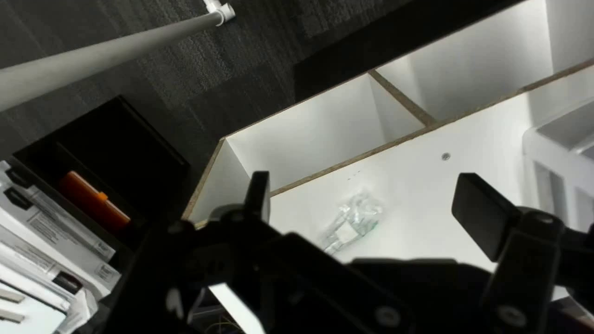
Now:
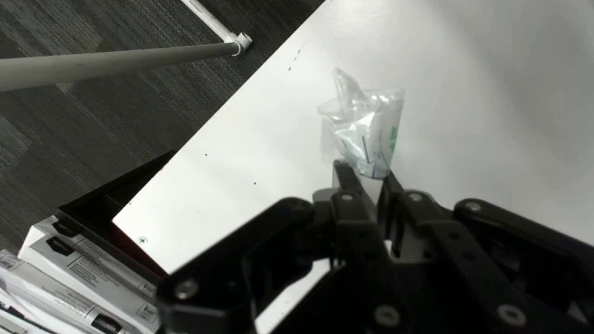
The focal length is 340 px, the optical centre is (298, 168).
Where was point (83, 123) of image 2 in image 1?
[9, 31]
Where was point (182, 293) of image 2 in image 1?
on the gripper
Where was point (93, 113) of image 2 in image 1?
[25, 24]
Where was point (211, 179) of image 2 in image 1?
hidden
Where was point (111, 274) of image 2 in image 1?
[68, 232]
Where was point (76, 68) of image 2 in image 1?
[100, 52]
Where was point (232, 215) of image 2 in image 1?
hidden
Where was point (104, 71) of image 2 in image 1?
[118, 51]
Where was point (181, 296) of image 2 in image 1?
on the gripper
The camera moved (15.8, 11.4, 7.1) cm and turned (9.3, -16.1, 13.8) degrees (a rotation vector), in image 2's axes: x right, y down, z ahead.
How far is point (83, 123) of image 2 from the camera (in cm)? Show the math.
In image 1: (9, 31)
Lens distortion: small
Corrected for the turn = (9, 31) rotated by (-9.3, 16.1, -13.8) degrees = (138, 156)
Disparity in x = 138 - 83 = 55 px
Pixels from centre = 138 - 298 = -160 px
Depth = (focal length * move right - pixels from centre * move ahead) / disparity = (340 * 15.8 - (-160) * 7.1) / 55 = (5372 - (-1136)) / 55 = 6508 / 55 = 118.3 cm
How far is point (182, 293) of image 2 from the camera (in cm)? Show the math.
In image 1: it moves with the camera, so can't triangulate
Depth by eye ≈ 8.0 cm
